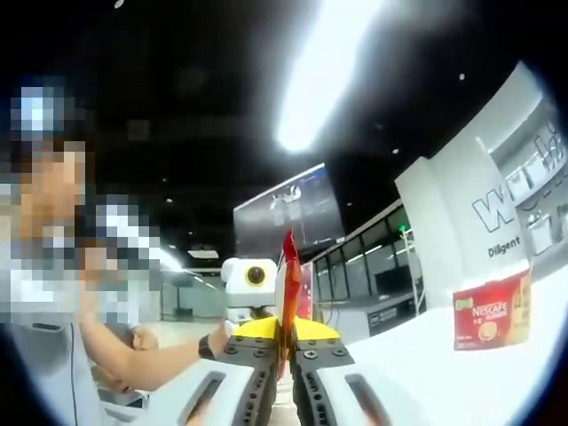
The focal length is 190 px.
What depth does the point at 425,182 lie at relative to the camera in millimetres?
2046

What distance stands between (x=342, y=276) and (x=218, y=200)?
369.2 centimetres

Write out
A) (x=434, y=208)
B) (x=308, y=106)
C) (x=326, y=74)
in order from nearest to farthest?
(x=326, y=74), (x=308, y=106), (x=434, y=208)

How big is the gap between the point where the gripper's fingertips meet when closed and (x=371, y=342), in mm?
706

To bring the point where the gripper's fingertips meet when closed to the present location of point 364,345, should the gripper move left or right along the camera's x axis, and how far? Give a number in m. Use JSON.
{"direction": "right", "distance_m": 0.296}

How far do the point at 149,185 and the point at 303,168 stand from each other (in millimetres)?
2370

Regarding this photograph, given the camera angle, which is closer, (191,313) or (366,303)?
(366,303)

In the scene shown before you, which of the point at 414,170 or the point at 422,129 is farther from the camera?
the point at 414,170

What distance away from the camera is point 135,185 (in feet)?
7.332

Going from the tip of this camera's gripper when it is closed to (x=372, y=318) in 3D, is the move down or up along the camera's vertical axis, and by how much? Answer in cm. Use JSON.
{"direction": "down", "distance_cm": 97.7}

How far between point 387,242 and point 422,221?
4.825 ft

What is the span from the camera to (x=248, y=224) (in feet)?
3.101

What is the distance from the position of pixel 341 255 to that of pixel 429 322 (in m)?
4.451

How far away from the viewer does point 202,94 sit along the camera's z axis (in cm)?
134.7

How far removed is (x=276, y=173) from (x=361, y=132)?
126.2cm

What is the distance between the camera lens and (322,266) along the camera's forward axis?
5421 millimetres

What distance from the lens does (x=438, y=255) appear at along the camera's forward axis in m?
1.859

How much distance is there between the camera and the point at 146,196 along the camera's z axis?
2504mm

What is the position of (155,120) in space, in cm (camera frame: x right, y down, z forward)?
(-144.0, -122.7, 144.7)

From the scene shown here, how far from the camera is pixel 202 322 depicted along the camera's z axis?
438.7cm

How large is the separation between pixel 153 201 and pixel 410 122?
4.058 metres

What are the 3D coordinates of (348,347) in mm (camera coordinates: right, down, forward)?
(250, 464, 608)

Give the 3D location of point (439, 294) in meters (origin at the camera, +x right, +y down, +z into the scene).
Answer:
(2.075, 0.859, 1.769)

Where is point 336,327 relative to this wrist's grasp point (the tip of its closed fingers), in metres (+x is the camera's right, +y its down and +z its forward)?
(0.724, 1.322, 2.219)

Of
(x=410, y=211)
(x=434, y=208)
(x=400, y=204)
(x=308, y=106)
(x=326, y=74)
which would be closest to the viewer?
(x=326, y=74)

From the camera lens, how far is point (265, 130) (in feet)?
6.121

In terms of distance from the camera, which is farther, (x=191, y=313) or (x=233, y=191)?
(x=191, y=313)
